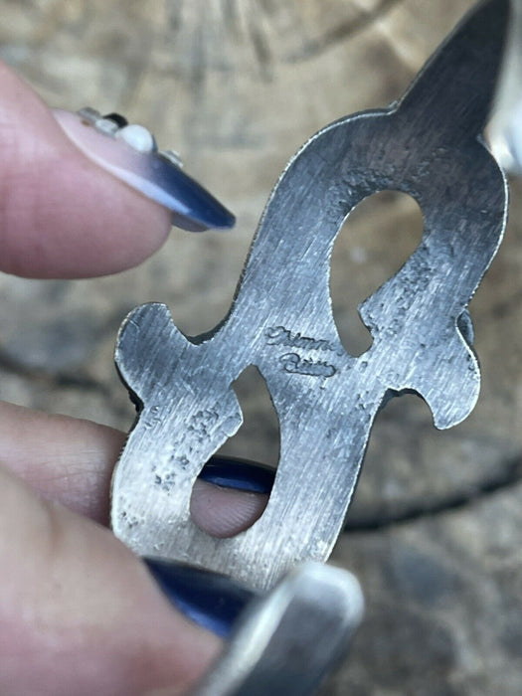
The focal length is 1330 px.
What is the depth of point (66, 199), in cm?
10.7
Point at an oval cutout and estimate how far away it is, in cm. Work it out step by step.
Position in the image: (246, 449)
Edges: (218, 537), (263, 380)
Size in pixels = √((263 − 218)² + (537 − 380)²) = 163 px
Actual size ≈ 1.6 cm
Depth = focal length × actual size ÷ size in pixels = 1330 × 1.6 ÷ 163 = 13.1 cm
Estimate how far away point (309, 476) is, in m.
0.097
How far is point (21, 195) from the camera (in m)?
0.108
